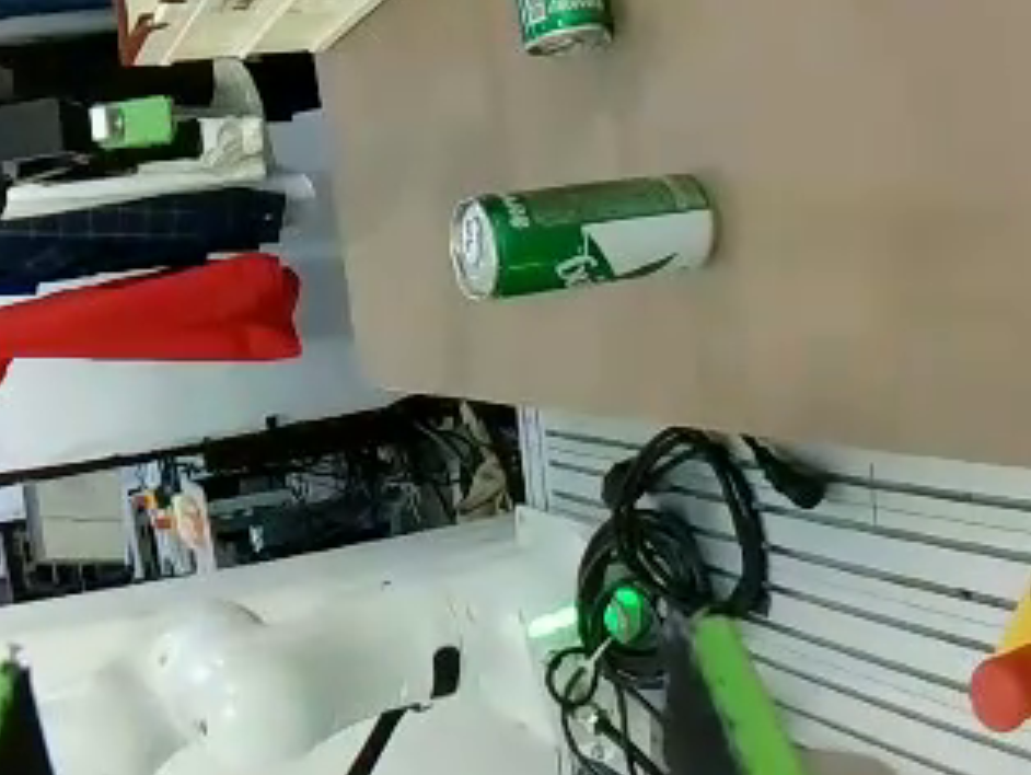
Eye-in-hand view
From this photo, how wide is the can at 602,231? 4.9cm
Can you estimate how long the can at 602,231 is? 14.0cm
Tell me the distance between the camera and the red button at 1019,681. 47.5cm
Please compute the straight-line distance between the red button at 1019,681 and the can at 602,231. 30.0cm
